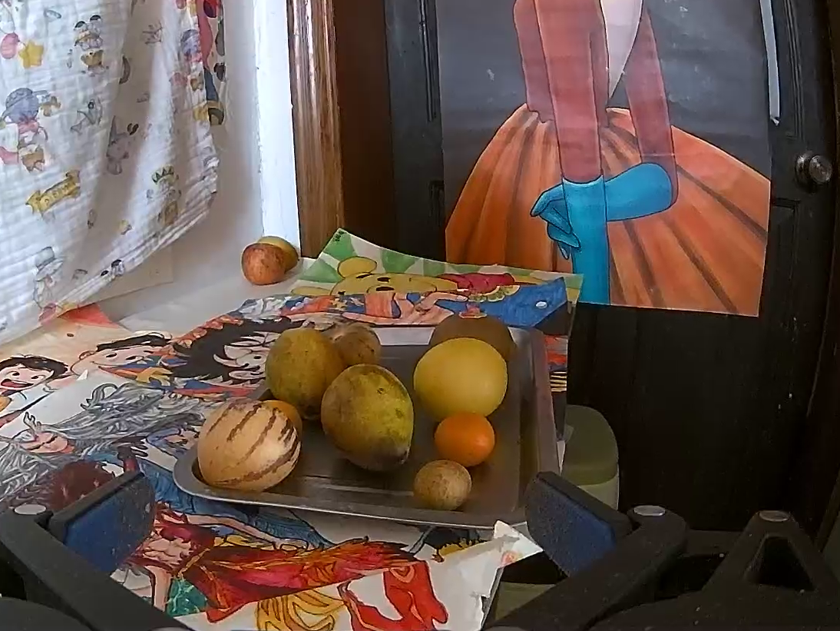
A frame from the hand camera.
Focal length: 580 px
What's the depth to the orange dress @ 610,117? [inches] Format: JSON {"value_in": 32.7}
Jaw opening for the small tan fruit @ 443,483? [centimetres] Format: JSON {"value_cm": 2.8}
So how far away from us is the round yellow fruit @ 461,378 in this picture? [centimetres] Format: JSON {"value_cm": 33.7}
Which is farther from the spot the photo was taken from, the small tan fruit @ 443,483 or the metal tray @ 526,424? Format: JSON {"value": "metal tray"}
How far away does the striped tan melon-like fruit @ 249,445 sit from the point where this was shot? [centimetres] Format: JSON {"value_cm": 27.8}
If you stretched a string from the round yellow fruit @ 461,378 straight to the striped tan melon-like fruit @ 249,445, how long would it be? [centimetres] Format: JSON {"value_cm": 13.4}
